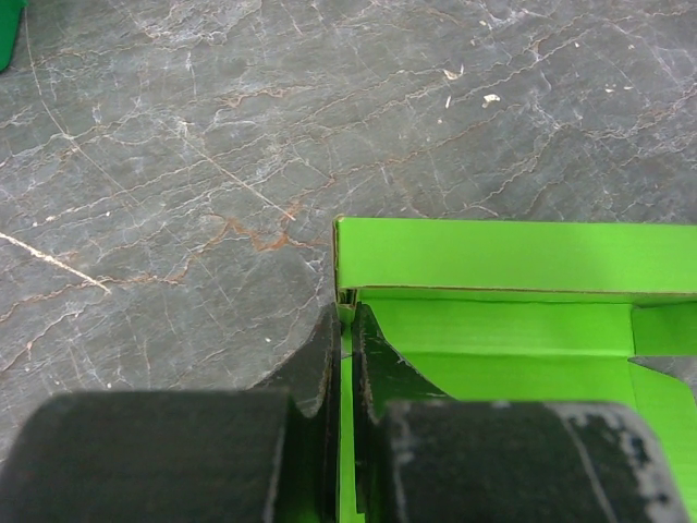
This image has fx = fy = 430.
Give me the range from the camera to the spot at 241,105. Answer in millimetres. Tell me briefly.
Somewhere near 222 millimeters.

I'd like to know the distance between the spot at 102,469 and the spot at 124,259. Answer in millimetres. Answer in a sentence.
It's about 188 millimeters.

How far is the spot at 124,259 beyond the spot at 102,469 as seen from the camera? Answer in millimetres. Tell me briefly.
By about 165 millimeters.

